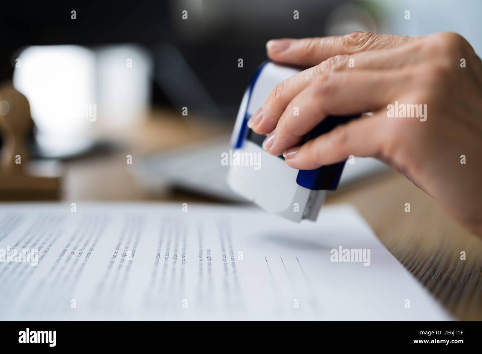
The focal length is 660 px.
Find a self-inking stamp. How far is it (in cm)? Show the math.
Position in the image: (272, 168)
Opposite edges: (256, 70), (298, 222)
Apparent size = sqrt((298 - 256)^2 + (222 - 70)^2) = 158 px
Actual size ≈ 8.5 cm
Depth = focal length * actual size / apparent size = 660 * 8.5 / 158 = 35.5 cm
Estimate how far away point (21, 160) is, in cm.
46.9
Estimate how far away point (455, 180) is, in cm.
30.8
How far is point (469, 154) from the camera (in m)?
0.307
